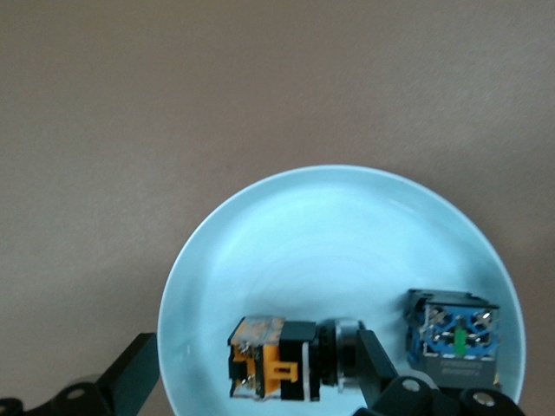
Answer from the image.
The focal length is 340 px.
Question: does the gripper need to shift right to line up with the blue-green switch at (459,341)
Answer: yes

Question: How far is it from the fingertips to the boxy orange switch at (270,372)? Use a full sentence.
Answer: Measured from the fingertips, the boxy orange switch at (270,372) is 1.6 cm away.

